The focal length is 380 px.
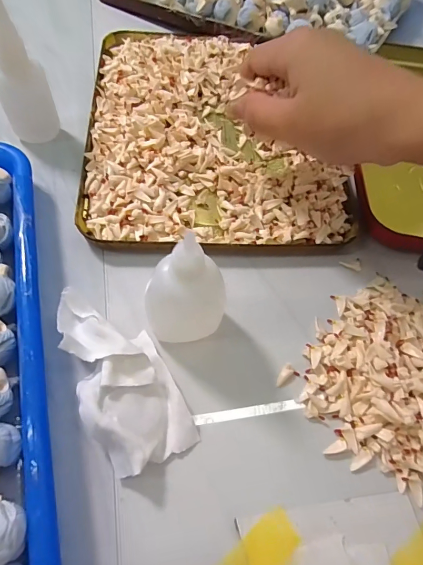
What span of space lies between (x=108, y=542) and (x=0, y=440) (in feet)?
0.238

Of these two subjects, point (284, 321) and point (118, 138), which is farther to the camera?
point (118, 138)

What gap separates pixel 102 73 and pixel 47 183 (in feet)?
0.396

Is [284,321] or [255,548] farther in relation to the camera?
[284,321]

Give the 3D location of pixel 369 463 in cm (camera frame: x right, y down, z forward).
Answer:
(8.9, 10.2, 21.4)

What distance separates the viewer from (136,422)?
0.665 feet

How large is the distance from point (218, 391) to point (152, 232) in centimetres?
11.4

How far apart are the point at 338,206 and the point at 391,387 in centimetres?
12.9

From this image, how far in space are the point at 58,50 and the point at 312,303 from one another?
33.5cm

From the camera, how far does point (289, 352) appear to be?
0.791 feet

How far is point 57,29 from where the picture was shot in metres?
0.376

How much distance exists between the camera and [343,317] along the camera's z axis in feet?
0.827

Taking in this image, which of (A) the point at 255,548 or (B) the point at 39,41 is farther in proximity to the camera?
(B) the point at 39,41

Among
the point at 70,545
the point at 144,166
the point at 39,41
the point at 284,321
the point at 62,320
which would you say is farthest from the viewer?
the point at 39,41

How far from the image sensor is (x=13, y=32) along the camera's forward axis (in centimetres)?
24.5

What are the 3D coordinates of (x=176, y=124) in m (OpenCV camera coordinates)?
(-0.029, -0.131, 0.317)

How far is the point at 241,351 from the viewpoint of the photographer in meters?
0.239

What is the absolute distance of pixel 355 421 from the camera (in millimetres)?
220

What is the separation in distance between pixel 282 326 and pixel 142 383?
3.81 inches

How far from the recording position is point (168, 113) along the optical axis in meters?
0.322

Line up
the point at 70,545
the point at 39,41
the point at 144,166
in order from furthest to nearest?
the point at 39,41, the point at 144,166, the point at 70,545

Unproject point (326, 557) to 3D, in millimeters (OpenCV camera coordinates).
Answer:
(57, 136, 188)

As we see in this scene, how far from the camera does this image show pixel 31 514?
0.544 ft
